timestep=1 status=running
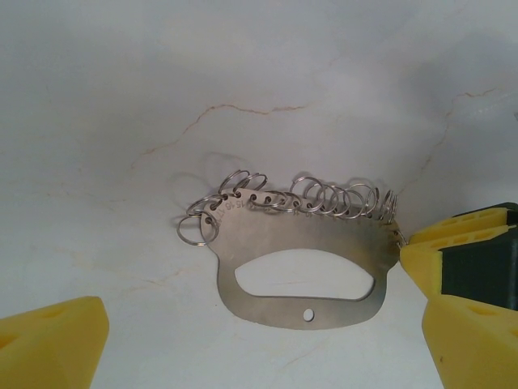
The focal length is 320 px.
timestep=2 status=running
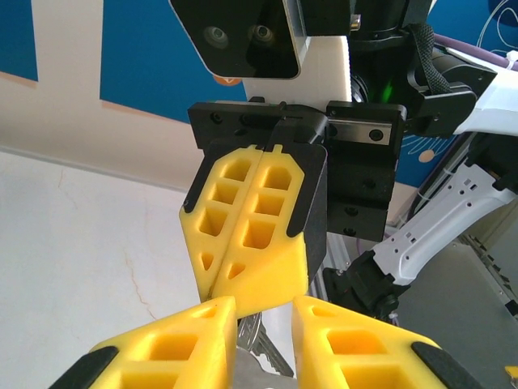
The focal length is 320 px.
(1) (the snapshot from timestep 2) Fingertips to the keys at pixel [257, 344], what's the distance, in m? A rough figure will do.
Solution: 0.04 m
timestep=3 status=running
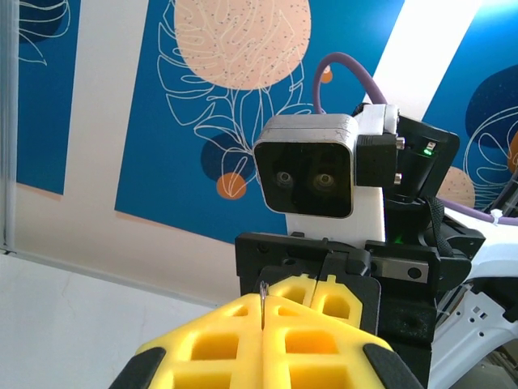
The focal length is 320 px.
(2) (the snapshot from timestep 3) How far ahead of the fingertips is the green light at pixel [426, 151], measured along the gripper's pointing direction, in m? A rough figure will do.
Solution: 0.12 m
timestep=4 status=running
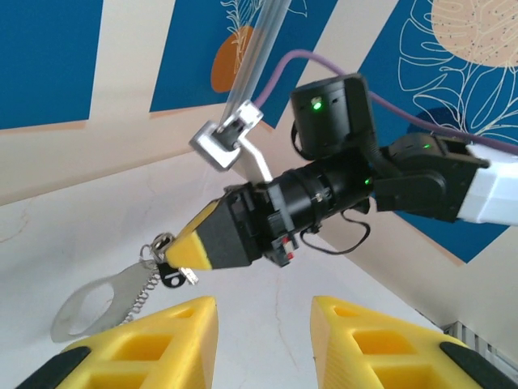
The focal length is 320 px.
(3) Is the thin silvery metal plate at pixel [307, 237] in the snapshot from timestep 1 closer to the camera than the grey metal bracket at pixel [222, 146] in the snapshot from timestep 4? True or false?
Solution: true
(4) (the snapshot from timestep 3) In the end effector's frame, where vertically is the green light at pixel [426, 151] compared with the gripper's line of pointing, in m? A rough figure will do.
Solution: up 0.01 m
